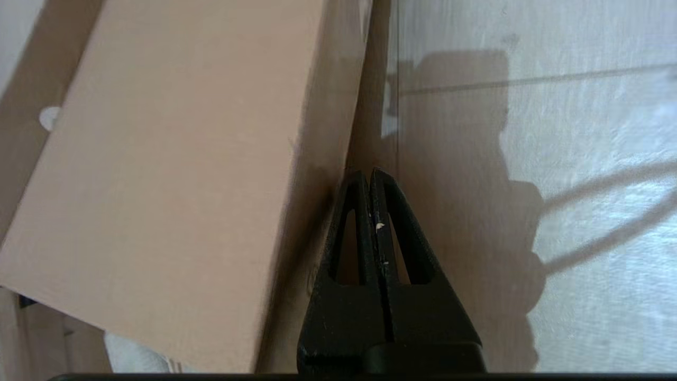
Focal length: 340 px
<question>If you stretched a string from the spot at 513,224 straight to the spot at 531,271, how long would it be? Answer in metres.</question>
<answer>0.024</answer>
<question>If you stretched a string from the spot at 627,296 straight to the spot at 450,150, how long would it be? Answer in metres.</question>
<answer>0.101</answer>
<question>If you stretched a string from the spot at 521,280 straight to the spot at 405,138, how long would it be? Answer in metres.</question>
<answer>0.093</answer>
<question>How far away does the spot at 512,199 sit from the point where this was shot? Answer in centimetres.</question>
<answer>16.7</answer>
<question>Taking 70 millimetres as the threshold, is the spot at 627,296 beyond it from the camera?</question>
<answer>yes</answer>
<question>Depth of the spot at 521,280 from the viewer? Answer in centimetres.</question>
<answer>16.7</answer>
